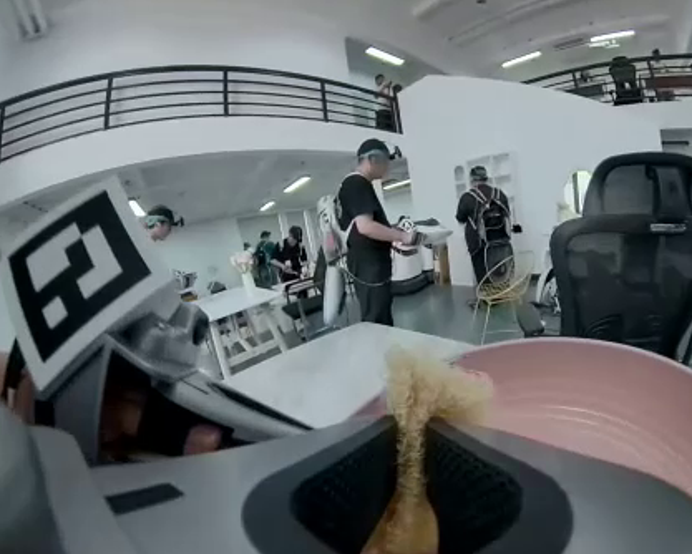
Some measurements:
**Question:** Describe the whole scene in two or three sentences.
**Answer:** A gripper in the foreground holds a tan, bristly brush-like item beside a large pink bowl-shaped container. Behind it is a bright white room with tables, chairs and several people, some wearing headgear and backpacks. An upper level with black railings runs along the top of the view.

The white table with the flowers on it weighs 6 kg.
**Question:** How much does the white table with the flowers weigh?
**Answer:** 6 kg

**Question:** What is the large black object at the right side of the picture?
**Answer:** It is an office chair with a mesh back.

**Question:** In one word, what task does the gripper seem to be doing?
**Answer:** Cleaning

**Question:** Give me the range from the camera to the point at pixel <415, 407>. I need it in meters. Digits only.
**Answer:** 0.09

